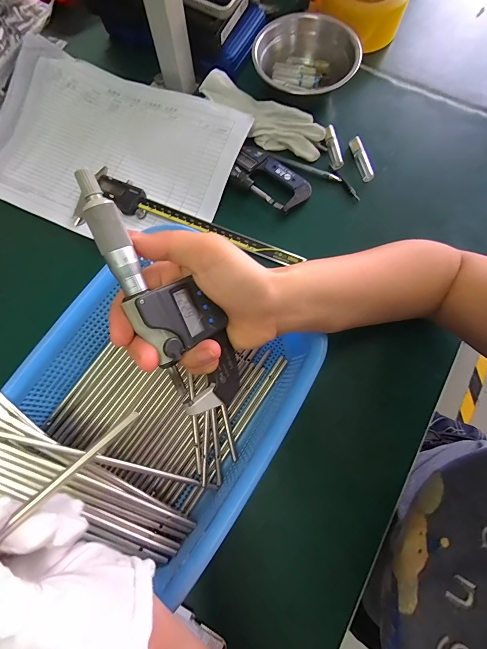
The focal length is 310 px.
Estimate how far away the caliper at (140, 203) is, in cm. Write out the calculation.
Endpoints: (94, 176), (292, 265)
True span ≈ 25.2 cm
Span in pixels = sqrt((292 - 94)^2 + (265 - 176)^2) = 217 px
Distance = focal length * true span / span in pixels = 310 * 25.2 / 217 = 36.0 cm
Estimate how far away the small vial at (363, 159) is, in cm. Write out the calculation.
Endpoints: (353, 138), (370, 181)
True span ≈ 5.8 cm
Span in pixels = sqrt((370 - 353)^2 + (181 - 138)^2) = 46 px
Distance = focal length * true span / span in pixels = 310 * 5.8 / 46 = 39.1 cm
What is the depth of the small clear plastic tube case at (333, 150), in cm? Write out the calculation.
Endpoints: (327, 126), (338, 170)
True span ≈ 5.8 cm
Span in pixels = sqrt((338 - 327)^2 + (170 - 126)^2) = 45 px
Distance = focal length * true span / span in pixels = 310 * 5.8 / 45 = 40.0 cm
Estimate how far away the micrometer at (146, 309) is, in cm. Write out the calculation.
Endpoints: (78, 170), (231, 402)
True span ≈ 16.9 cm
Span in pixels = sqrt((231 - 78)^2 + (402 - 170)^2) = 278 px
Distance = focal length * true span / span in pixels = 310 * 16.9 / 278 = 18.8 cm
